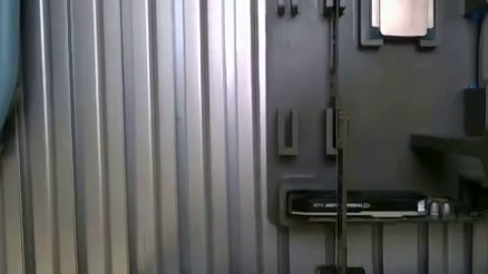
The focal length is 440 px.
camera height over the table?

The camera is at 14 inches.

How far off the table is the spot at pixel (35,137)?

It's 0 inches up.

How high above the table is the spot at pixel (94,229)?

It's 0 inches up.

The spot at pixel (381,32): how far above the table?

Its height is 1 inch.

